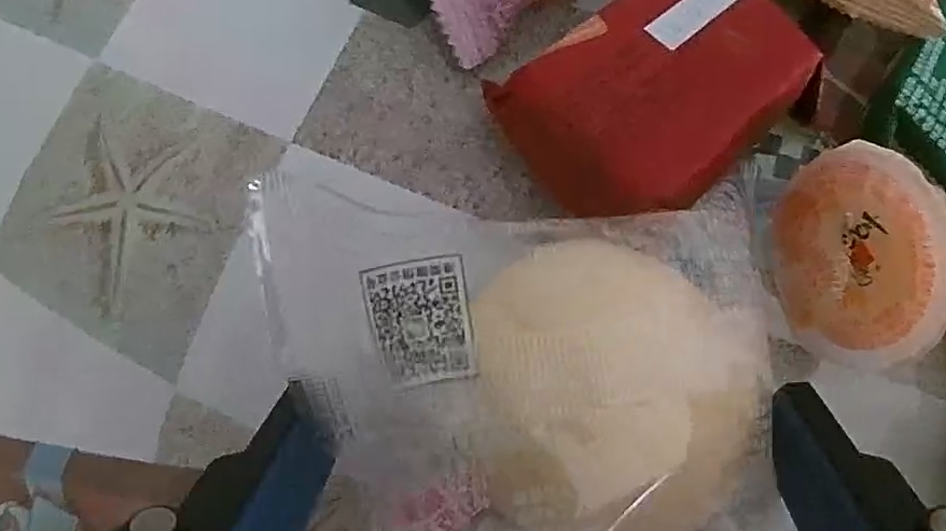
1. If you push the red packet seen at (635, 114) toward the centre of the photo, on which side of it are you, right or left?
Right.
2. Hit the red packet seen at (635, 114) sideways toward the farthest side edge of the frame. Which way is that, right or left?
Left.
